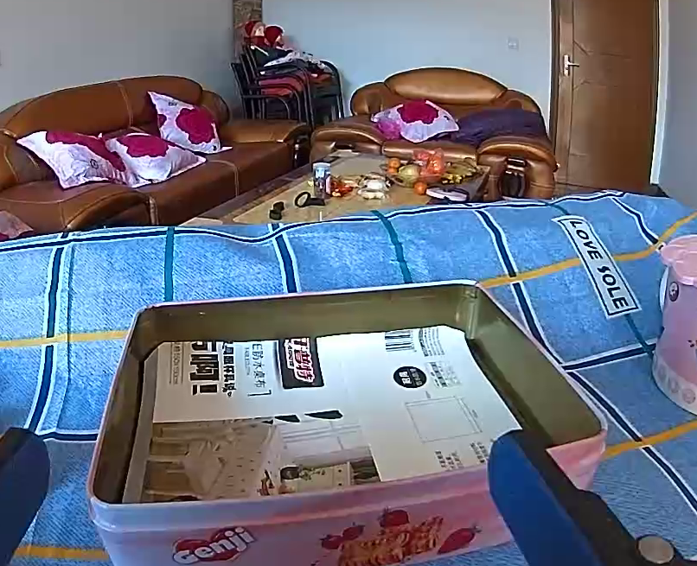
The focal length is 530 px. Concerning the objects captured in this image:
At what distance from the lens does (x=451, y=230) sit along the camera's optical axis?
0.39 m

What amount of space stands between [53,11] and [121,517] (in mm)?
3153

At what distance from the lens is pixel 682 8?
3.04 m

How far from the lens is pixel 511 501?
0.316 ft

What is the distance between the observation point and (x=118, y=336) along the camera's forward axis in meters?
0.31

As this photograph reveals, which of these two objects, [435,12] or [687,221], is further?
[435,12]

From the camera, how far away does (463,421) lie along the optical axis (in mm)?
269

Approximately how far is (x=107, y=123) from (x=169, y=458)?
9.125ft

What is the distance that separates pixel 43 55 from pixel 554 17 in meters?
3.65

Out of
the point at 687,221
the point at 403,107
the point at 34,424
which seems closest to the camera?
the point at 34,424

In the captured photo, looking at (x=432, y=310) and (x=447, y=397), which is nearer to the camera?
(x=447, y=397)

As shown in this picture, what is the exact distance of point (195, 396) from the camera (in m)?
0.28

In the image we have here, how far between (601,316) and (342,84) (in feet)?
13.74

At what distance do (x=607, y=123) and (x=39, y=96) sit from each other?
4.06m

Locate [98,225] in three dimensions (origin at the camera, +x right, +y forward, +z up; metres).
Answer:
(-0.937, 1.837, 0.220)

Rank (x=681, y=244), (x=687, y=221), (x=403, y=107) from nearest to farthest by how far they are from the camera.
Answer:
(x=681, y=244), (x=687, y=221), (x=403, y=107)

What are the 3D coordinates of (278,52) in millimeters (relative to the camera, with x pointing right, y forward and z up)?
(-498, 3834, 1794)

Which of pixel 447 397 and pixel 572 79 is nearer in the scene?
pixel 447 397

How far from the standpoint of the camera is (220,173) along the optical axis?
255.7 centimetres

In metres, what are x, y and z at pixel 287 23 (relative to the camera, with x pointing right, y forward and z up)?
(-0.459, 4.118, 2.203)

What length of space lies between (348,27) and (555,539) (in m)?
4.48

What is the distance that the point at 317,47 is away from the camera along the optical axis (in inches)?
162.81

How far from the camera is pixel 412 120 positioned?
11.006 ft
